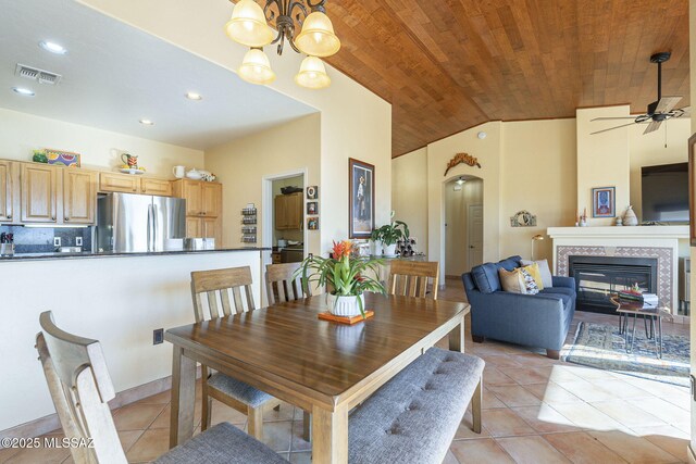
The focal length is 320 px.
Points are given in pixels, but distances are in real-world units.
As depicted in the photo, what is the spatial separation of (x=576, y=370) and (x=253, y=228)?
4129mm

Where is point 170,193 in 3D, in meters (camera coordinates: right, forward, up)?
(-2.89, 5.14, 0.62)

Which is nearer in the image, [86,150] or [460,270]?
[86,150]

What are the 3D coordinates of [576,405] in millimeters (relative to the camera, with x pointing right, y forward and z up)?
(1610, 2223, -1223)

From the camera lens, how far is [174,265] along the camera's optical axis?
2465 mm

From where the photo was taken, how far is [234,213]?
16.7 ft

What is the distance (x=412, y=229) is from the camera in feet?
24.4

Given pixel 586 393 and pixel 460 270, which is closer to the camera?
pixel 586 393

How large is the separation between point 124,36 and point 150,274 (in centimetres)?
178

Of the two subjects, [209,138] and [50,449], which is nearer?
[50,449]

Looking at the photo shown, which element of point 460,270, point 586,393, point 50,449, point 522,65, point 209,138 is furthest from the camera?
point 460,270

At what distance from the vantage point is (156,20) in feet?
7.78

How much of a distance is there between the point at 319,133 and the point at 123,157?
3.13 metres

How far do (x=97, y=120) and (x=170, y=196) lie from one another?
1380 millimetres

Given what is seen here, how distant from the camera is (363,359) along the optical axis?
1150 millimetres

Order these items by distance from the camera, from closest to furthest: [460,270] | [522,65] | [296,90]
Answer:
[296,90] < [522,65] < [460,270]

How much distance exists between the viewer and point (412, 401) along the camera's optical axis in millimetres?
1407

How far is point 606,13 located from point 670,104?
4.31 ft

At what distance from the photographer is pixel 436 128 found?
20.6ft

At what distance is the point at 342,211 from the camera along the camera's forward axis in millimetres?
4168

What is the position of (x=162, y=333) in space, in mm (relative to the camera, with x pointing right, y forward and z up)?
(-1423, 2426, -776)

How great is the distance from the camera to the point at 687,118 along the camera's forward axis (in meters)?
5.00

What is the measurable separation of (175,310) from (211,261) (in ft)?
1.52
